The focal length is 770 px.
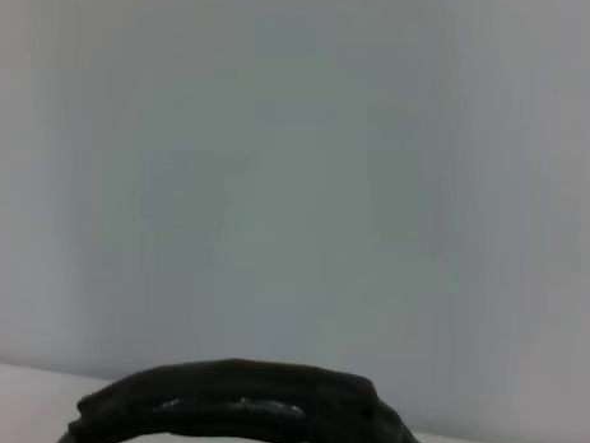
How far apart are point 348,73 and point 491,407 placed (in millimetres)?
204

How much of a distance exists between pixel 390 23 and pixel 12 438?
1.119 feet

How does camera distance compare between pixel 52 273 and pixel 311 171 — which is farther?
pixel 52 273

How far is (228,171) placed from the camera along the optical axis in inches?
17.99

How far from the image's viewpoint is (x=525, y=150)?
0.383m

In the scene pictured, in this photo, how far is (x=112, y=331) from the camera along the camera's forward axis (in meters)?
0.540

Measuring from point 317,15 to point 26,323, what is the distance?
1.081 ft

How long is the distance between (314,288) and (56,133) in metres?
0.198

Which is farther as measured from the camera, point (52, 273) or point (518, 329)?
point (52, 273)

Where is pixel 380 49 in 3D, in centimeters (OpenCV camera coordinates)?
(4.3, -8.8, 39.3)

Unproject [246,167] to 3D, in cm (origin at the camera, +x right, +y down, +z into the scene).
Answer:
(-2.8, -3.2, 45.1)

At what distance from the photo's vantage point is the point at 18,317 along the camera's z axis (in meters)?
0.573

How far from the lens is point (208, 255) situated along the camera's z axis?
485 mm

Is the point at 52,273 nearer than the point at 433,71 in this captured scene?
No

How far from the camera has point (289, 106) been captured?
0.426 meters

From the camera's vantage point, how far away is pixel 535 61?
366 mm

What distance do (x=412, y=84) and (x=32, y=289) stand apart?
323 millimetres

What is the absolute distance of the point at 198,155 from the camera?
462 mm

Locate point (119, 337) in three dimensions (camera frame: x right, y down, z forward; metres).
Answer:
(-0.124, 0.082, 0.540)

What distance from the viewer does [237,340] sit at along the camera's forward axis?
0.498m

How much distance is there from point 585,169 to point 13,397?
0.400m
